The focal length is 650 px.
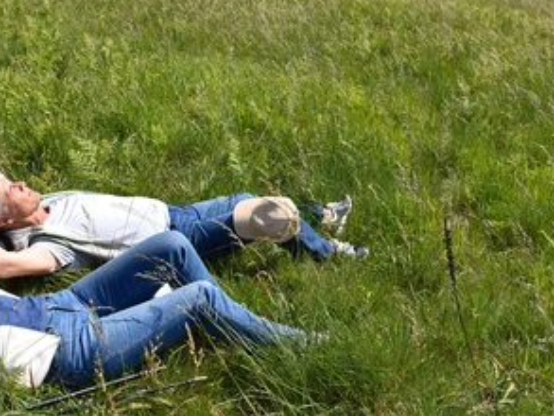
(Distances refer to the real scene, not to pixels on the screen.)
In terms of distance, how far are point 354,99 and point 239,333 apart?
2965 millimetres

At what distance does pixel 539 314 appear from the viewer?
2.93 meters

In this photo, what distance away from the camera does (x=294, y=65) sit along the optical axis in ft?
21.0

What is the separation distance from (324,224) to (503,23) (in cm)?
626

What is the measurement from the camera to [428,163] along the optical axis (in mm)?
4558

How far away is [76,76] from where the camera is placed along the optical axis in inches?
230

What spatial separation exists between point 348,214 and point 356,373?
5.02 ft

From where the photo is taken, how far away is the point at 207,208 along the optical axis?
4.00 metres

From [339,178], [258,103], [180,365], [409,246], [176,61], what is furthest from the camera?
[176,61]

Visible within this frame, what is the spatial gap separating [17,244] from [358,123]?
2552 millimetres

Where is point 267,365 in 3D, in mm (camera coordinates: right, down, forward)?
(-39, 641, 2733)

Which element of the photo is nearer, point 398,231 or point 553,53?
point 398,231

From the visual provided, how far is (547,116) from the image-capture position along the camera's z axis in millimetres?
5292

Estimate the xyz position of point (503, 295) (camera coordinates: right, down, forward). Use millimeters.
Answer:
(1051, 402, 3062)

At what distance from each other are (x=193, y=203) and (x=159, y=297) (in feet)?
4.05

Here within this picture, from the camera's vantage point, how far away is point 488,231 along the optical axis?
3840 mm

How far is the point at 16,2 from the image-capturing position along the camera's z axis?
8.49 metres

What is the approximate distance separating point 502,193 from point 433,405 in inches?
83.8

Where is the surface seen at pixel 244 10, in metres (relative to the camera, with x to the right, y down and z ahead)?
(-0.40, -2.46, 7.91)

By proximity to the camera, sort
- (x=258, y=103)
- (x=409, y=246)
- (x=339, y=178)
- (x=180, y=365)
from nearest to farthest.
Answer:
(x=180, y=365) < (x=409, y=246) < (x=339, y=178) < (x=258, y=103)

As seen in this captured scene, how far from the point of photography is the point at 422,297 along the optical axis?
313 centimetres

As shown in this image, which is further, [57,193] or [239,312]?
[57,193]

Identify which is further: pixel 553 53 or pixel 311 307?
pixel 553 53
